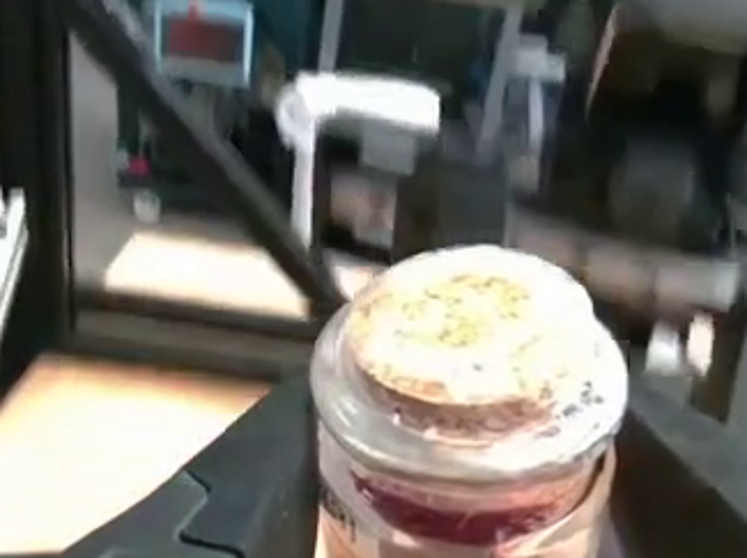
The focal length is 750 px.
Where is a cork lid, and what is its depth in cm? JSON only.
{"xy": [470, 366], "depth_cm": 8.7}
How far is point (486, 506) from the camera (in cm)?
8.3
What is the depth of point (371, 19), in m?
2.534
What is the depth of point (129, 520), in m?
0.064
